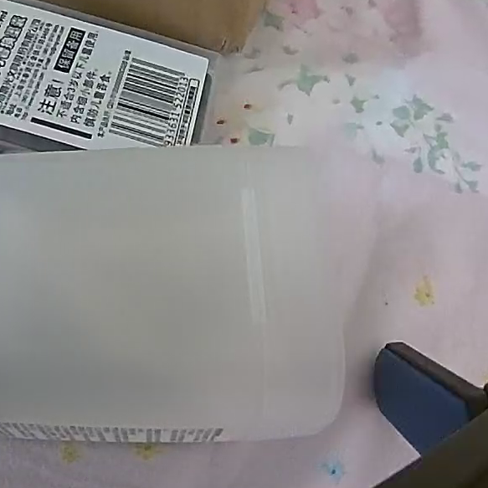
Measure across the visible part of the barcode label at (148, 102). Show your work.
Actual size ~ 2.1 cm
Edges: (119, 94), (191, 115)
Size in the image = sqrt((191 - 119)**2 + (115 - 94)**2) = 75 px
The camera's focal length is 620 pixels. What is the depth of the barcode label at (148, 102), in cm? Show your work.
Distance from the camera = focal length * actual size / size in the image = 620 * 2.1 / 75 = 17.4 cm
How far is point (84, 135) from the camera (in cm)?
16.4
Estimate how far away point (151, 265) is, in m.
0.12
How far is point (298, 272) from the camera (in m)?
0.12
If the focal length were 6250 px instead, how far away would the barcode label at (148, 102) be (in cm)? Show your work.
Distance from the camera = focal length * actual size / size in the image = 6250 * 2.1 / 75 = 175.0 cm
